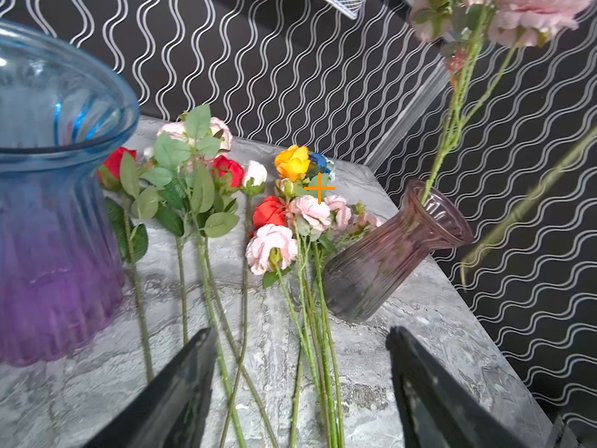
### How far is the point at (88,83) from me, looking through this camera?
Approximately 0.144 m

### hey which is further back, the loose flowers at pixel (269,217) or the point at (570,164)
The point at (570,164)

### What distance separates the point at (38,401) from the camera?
Approximately 0.212 m

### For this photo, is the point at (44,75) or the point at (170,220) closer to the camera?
The point at (44,75)

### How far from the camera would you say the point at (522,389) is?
Approximately 0.516 m

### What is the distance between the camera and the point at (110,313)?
Approximately 0.250 m

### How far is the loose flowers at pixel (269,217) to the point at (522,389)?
Approximately 0.608 m

